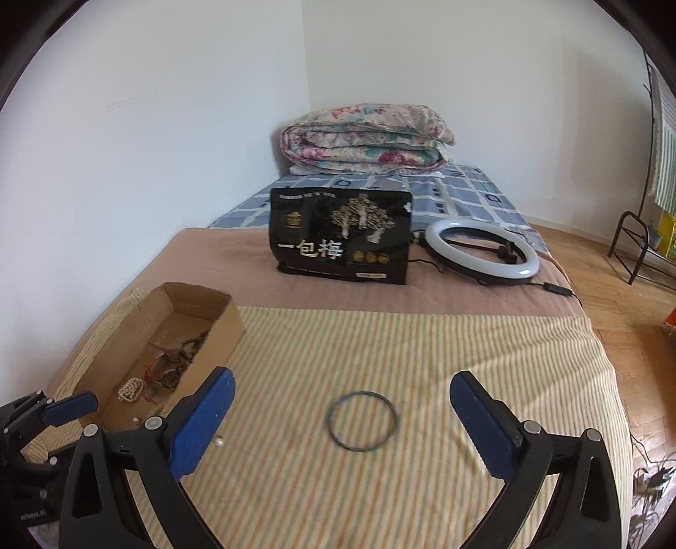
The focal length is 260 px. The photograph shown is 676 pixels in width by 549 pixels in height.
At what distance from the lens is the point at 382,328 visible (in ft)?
1.127

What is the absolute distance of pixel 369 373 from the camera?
290 millimetres

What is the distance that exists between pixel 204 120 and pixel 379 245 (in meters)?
0.721

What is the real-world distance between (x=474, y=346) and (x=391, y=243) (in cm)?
19.3

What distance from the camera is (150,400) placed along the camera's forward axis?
0.254m

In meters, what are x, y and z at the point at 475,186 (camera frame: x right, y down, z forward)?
(0.581, -0.461, 0.939)

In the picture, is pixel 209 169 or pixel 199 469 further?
pixel 209 169

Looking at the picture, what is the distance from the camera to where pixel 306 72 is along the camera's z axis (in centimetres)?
112.9

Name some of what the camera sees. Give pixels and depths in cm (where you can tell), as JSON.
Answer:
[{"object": "folded floral quilt", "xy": [366, 139], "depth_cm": 95.6}, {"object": "striped cloth", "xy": [380, 486], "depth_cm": 18.9}, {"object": "thin dark bangle", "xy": [362, 421]}, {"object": "black snack bag", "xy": [340, 235], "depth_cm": 40.6}, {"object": "ring light", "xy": [482, 249]}]

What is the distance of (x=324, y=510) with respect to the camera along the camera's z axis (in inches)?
6.84

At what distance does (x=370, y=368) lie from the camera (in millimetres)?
296

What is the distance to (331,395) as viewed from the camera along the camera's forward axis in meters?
0.272

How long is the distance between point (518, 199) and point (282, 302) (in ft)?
5.372

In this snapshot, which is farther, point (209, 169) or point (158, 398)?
point (209, 169)

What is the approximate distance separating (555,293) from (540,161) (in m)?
1.357

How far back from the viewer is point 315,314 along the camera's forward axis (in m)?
0.368

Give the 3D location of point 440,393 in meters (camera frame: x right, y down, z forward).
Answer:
(0.112, 0.111, 0.257)
